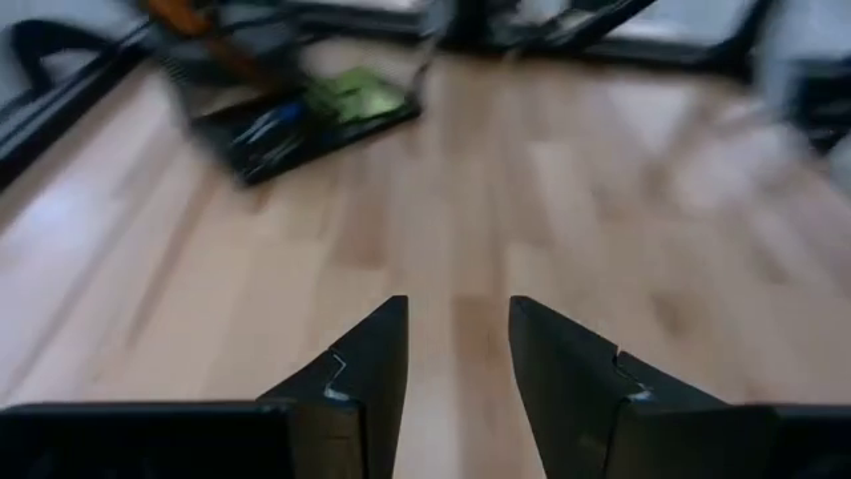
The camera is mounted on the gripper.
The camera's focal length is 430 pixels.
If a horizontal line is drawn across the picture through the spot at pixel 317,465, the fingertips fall above it.
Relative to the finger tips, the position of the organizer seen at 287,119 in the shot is higher.
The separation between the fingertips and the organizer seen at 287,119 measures 310 millimetres.
